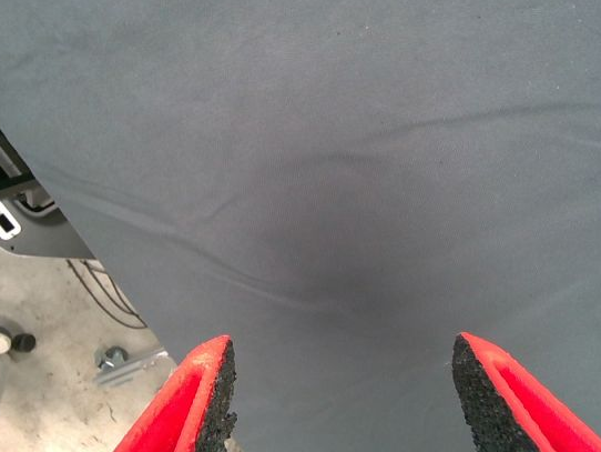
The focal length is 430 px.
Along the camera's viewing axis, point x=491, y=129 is 22.0 cm out.
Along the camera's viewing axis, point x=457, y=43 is 20.7 cm out.
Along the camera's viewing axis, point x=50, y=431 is 167.1 cm out.
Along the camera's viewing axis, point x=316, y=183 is 23.9 cm out.
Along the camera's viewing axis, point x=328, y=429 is 30.3 cm out.
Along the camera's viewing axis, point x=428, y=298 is 25.8 cm out.
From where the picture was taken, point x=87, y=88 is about 23.0 cm away.
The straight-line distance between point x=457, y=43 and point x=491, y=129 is 4.6 cm.
